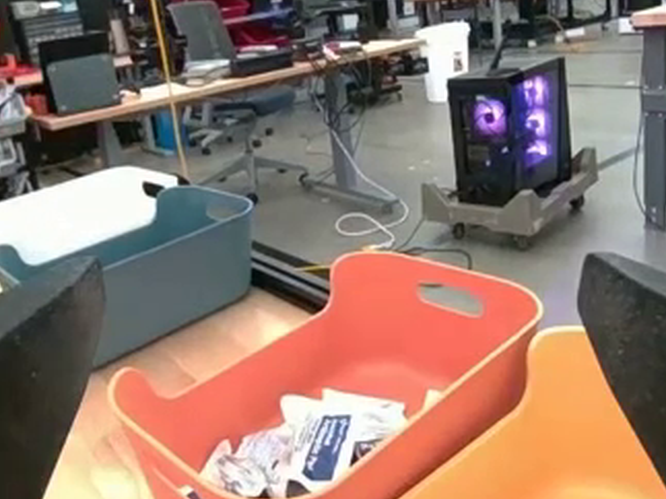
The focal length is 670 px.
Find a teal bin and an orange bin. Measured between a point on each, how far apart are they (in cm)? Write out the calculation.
Teal bin: at (178, 262), depth ~ 52.3 cm
Orange bin: at (392, 347), depth ~ 43.6 cm
Gap in the image plane ~ 15.9 cm
Depth gap = 52.3 - 43.6 = 8.7 cm
Straight-line distance = sqrt(gap in the image plane**2 + depth gap**2) = sqrt(15.9**2 + 8.7**2) = 18.1 cm
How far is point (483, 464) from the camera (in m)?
0.301
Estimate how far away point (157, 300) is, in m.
0.518
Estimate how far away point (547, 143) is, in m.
2.647
